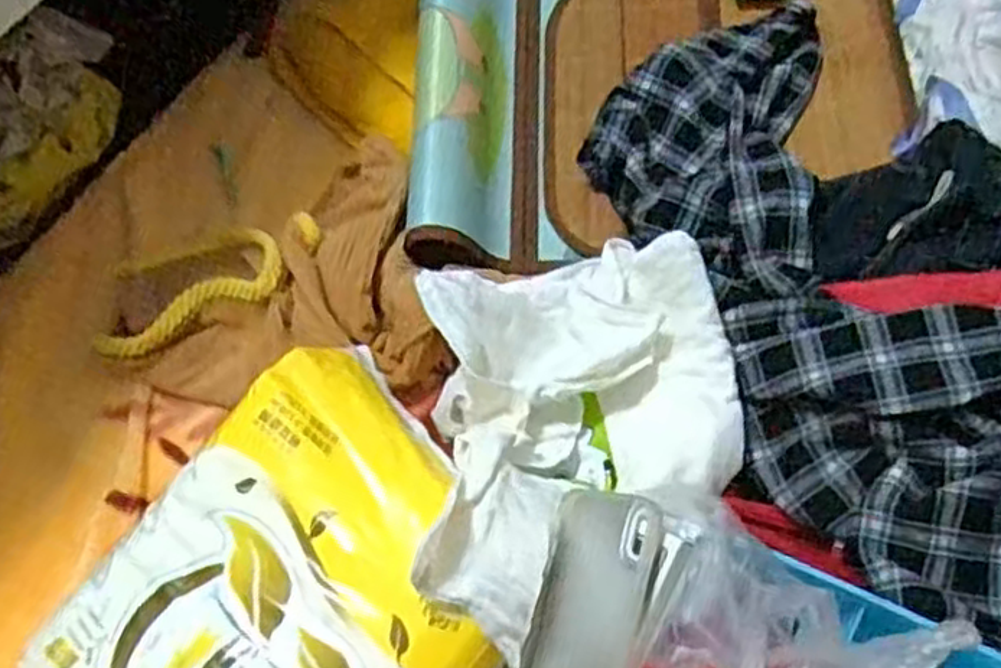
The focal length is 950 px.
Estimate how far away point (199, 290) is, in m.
0.785
